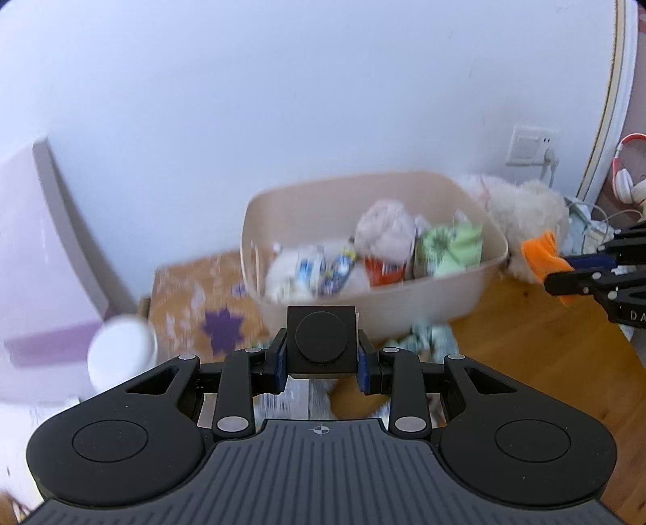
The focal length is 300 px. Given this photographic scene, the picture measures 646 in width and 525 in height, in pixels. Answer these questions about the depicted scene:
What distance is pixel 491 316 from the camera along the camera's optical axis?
1.224 ft

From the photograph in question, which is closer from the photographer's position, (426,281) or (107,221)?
(426,281)

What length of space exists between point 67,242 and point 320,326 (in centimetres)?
50.2

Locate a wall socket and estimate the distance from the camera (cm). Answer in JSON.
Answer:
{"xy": [531, 147], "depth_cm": 47.1}

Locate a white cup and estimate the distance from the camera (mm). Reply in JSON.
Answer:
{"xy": [121, 351], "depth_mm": 175}

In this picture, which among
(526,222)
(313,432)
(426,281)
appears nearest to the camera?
(313,432)

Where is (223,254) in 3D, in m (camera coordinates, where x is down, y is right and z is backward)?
(-0.017, -0.161, -0.477)

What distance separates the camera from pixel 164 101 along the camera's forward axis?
1.057 feet

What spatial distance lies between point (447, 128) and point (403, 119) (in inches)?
3.25

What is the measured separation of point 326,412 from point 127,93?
0.470 m

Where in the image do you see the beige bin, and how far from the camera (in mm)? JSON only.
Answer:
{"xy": [403, 300], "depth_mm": 293}

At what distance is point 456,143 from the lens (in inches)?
17.90

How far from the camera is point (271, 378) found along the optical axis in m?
0.095

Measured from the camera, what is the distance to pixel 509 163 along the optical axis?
1.593 feet

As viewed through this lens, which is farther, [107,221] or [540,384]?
[107,221]

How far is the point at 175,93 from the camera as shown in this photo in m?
0.322

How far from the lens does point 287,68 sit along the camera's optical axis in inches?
13.72

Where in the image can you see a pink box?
(36,250)

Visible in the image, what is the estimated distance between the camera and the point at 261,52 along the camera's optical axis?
32.5 centimetres

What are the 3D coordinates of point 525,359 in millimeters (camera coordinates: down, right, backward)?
(124, 267, -310)

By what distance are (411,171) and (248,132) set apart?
0.243 meters
